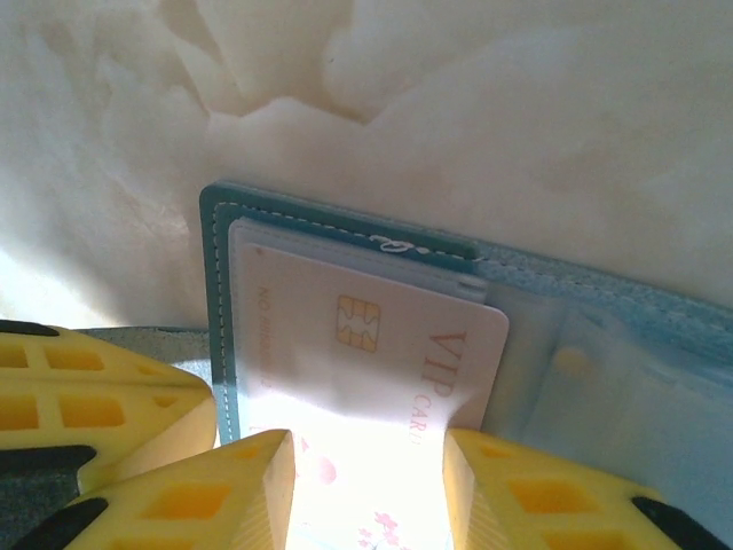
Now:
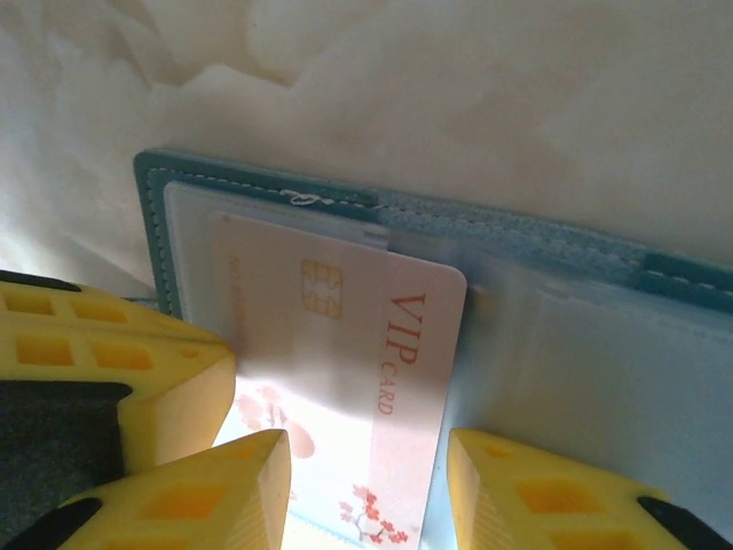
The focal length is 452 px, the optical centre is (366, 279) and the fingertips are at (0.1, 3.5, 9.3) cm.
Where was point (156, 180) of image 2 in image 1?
[223, 214]
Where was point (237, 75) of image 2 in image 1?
[307, 109]
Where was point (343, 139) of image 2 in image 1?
[420, 181]
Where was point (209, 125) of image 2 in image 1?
[271, 158]
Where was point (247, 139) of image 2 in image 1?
[314, 175]
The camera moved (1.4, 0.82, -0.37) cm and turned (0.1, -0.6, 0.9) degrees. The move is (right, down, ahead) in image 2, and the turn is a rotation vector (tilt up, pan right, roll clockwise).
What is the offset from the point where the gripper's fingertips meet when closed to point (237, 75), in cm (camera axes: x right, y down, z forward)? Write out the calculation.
In image 1: (307, 109)
Lens distortion: small
With the camera's turn undone = (307, 109) rotated by (-0.1, 0.6, -0.9) degrees = (309, 111)
Disparity in x = 309 − 237 = 72 px
Pixels from centre = 309 − 366 = -57 px
Depth = (focal length × move right − pixels from centre × move ahead) ÷ disparity = (452 × 1.4 − (-57) × (-0.37)) ÷ 72 = (632.8 − 21.09) ÷ 72 = 611.71 ÷ 72 = 8.5 cm
Right of the camera = (x − centre x) × depth ÷ focal length = (237 − 366) × 8.5 ÷ 452 = -2.4 cm
Down from the camera = (y − centre y) × depth ÷ focal length = (75 − 279) × 8.5 ÷ 452 = -3.8 cm
From the fingertips = (right, down, depth) − fingertips = (-2.4, -3.8, 8.5) − (0.1, 3.5, 9.3) = (-2.5, -7.3, -0.8) cm
Between the fingers? no
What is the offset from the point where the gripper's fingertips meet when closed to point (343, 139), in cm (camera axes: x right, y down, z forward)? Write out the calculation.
In image 1: (420, 181)
Lens distortion: small
With the camera's turn undone = (420, 181) rotated by (-0.1, 0.6, -0.9) degrees = (423, 181)
Disparity in x = 423 − 343 = 80 px
Pixels from centre = 423 − 366 = 57 px
Depth = (focal length × move right − pixels from centre × move ahead) ÷ disparity = (452 × 1.4 − 57 × (-0.37)) ÷ 80 = (632.8 − (-21.09)) ÷ 80 = 653.89 ÷ 80 = 8.2 cm
Right of the camera = (x − centre x) × depth ÷ focal length = (343 − 366) × 8.2 ÷ 452 = -0.4 cm
Down from the camera = (y − centre y) × depth ÷ focal length = (139 − 279) × 8.2 ÷ 452 = -2.5 cm
From the fingertips = (right, down, depth) − fingertips = (-0.4, -2.5, 8.2) − (0.1, 3.5, 9.3) = (-0.5, -6.0, -1.1) cm
Between the fingers? no
